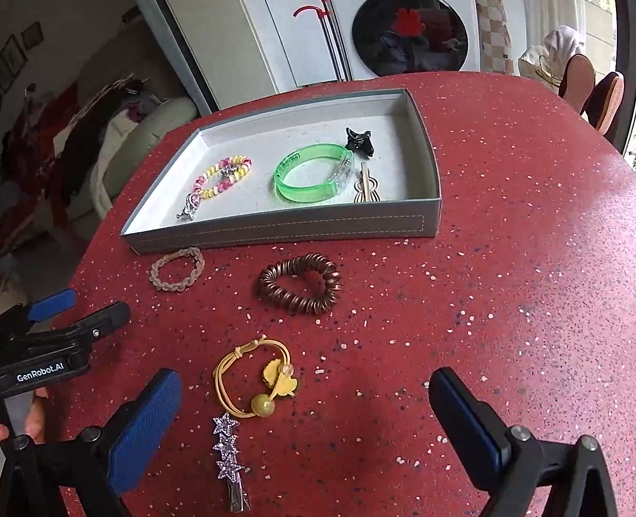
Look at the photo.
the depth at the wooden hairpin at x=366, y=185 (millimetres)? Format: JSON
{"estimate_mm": 243}
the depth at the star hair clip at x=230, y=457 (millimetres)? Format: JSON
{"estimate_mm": 130}
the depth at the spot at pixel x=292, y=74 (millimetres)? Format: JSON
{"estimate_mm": 1194}
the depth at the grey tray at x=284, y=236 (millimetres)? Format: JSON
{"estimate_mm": 223}
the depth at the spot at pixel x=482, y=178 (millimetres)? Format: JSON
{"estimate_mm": 227}
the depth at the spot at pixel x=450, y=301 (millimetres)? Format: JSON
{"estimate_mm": 168}
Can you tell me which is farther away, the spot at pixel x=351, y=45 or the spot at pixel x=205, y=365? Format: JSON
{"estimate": "spot at pixel x=351, y=45"}
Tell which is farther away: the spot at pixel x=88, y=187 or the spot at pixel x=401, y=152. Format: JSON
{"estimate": "spot at pixel x=88, y=187"}
